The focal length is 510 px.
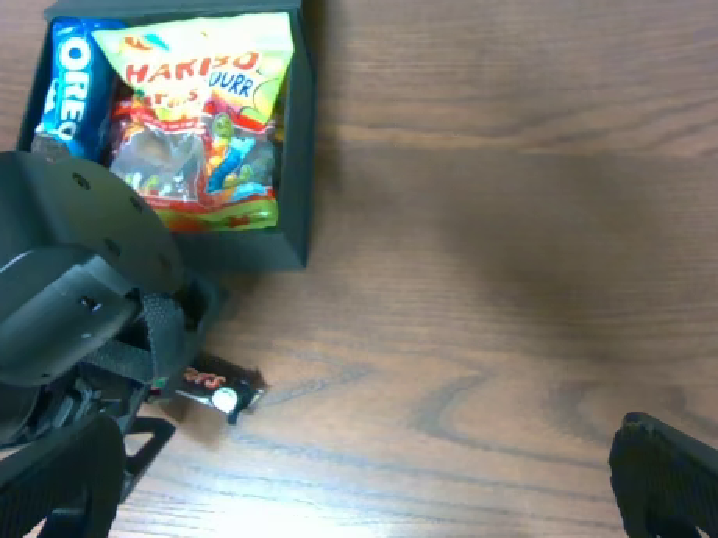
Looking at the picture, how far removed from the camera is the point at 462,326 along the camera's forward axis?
369mm

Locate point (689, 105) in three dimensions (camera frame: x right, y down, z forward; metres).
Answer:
(0.270, -0.134, 0.408)

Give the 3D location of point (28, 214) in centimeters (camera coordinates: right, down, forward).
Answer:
(-9.0, -1.5, 13.7)

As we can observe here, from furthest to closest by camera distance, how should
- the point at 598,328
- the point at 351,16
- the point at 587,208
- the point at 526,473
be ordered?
the point at 351,16, the point at 587,208, the point at 598,328, the point at 526,473

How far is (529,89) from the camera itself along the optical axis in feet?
1.388

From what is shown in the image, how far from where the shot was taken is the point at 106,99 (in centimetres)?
37.5

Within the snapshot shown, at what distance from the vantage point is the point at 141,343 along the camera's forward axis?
0.828 ft

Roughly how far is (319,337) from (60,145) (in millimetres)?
221

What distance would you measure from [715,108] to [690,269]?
0.143m

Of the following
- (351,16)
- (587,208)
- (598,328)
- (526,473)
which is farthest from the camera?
(351,16)

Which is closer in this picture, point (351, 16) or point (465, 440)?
point (465, 440)

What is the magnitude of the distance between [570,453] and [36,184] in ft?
1.110

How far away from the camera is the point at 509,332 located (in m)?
0.365

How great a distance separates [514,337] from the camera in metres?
0.364

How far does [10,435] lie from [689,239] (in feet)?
1.414

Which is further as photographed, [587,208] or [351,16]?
[351,16]

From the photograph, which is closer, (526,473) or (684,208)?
(526,473)

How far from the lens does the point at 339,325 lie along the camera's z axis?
0.377 metres

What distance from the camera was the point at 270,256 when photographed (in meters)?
0.363

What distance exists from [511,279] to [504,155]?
0.344 feet

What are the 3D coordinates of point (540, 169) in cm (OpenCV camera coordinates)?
(14.5, -8.0, 40.1)

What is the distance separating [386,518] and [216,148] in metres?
0.272

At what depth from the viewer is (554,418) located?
346 millimetres
